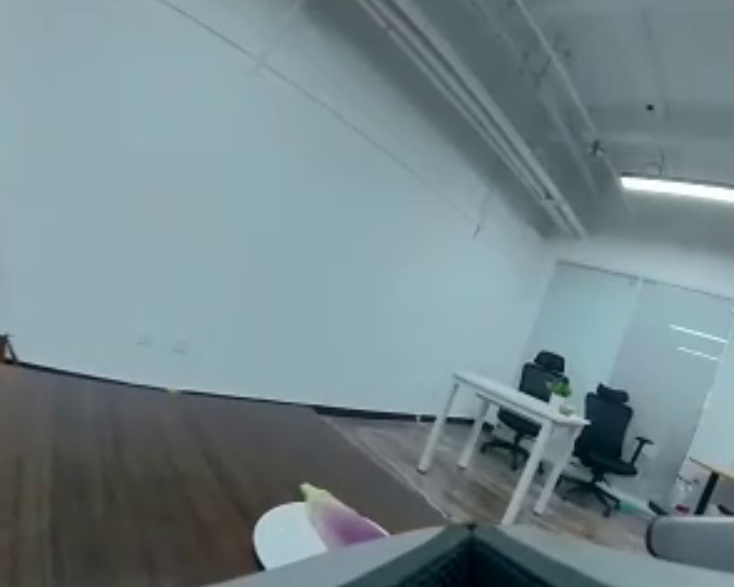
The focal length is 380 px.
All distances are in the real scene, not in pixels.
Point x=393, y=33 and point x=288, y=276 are 1.85m apart.
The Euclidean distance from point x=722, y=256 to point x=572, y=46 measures 2.70m.
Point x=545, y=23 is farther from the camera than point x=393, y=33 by 0.39m.
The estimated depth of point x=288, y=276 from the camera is 2.73m.
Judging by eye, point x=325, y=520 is 0.36m from the camera.
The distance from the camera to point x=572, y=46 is 2.90m.
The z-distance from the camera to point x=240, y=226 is 2.50m.
